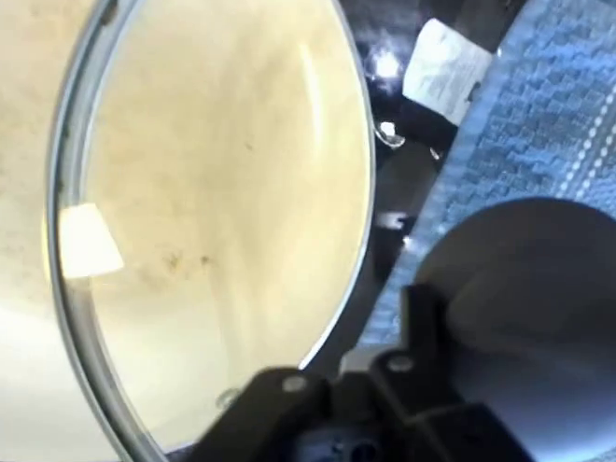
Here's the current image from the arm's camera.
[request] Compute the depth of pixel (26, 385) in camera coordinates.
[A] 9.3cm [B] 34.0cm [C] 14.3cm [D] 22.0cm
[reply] B
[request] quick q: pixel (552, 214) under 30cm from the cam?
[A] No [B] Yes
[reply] B
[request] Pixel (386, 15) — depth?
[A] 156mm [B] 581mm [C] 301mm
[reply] C
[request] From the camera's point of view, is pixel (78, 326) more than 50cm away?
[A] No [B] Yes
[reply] A
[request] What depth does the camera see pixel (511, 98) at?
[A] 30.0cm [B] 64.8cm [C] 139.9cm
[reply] A
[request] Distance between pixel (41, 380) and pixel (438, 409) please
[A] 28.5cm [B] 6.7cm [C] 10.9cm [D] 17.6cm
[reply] A
